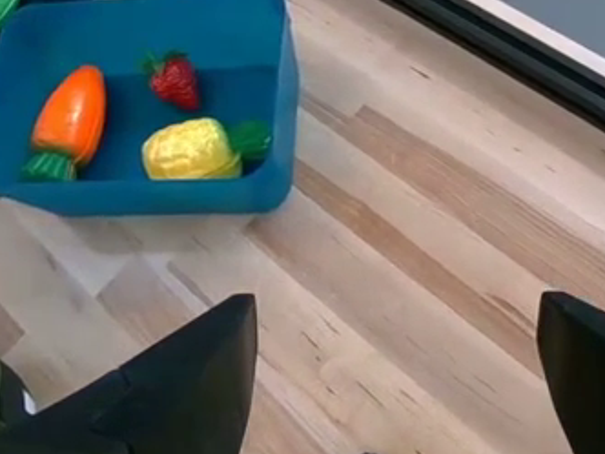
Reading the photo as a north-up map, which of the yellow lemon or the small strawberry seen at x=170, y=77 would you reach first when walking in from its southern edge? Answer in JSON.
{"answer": "the yellow lemon"}
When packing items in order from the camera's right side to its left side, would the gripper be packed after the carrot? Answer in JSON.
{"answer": "no"}
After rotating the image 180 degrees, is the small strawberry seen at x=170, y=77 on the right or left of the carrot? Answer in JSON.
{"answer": "left"}
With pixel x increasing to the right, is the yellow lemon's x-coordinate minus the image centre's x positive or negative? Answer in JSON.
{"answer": "negative"}
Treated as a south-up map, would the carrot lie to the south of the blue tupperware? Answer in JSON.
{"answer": "yes"}
